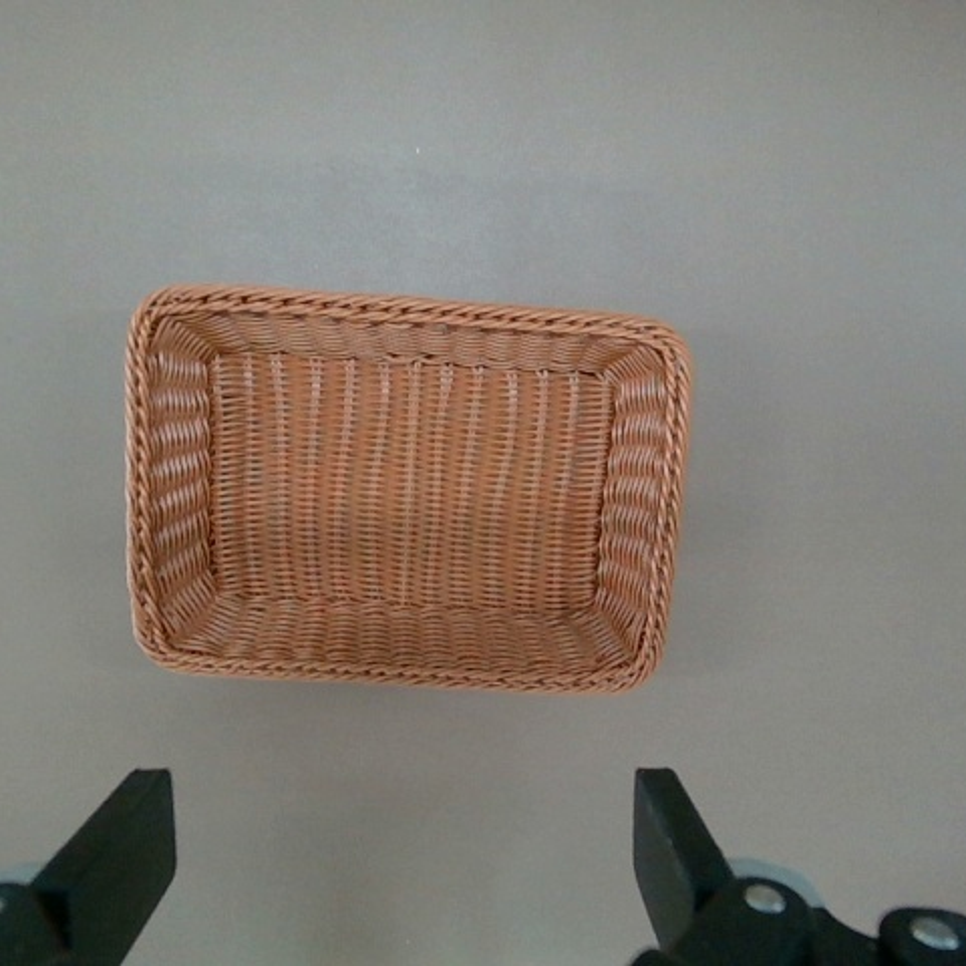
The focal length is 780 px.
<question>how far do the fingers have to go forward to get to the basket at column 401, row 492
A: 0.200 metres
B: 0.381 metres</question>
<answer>B</answer>
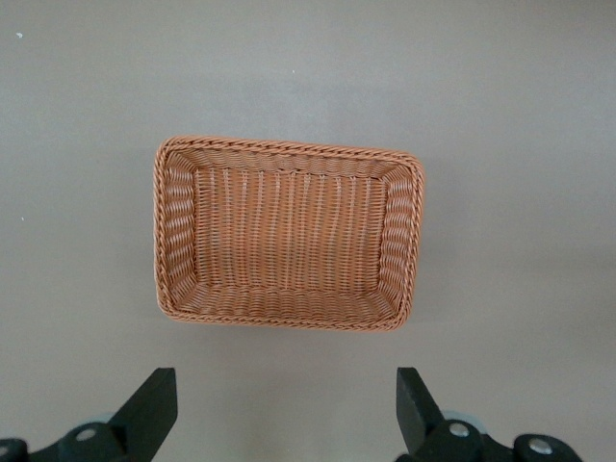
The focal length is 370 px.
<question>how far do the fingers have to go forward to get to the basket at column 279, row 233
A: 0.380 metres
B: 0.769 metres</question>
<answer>A</answer>
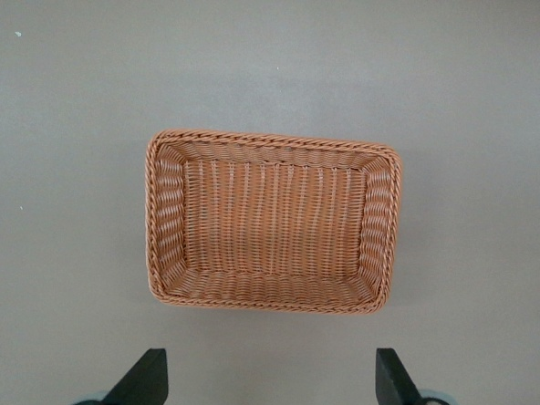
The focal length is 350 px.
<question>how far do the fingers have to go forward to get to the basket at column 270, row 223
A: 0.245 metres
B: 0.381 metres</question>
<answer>B</answer>
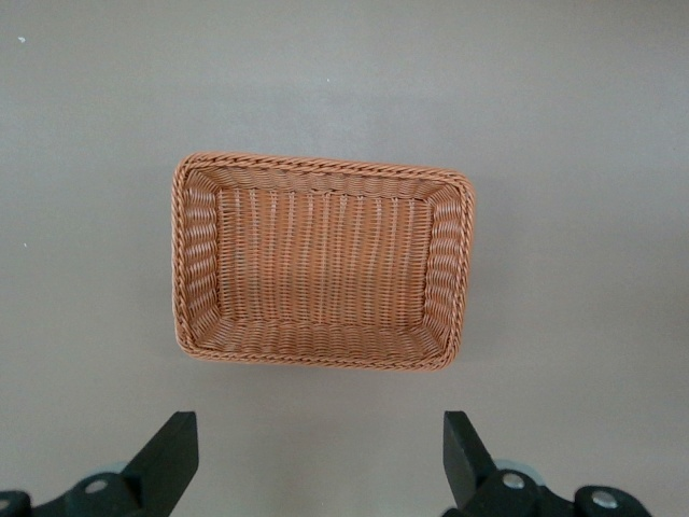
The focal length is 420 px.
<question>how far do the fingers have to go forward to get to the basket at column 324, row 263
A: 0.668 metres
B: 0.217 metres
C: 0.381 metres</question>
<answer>C</answer>
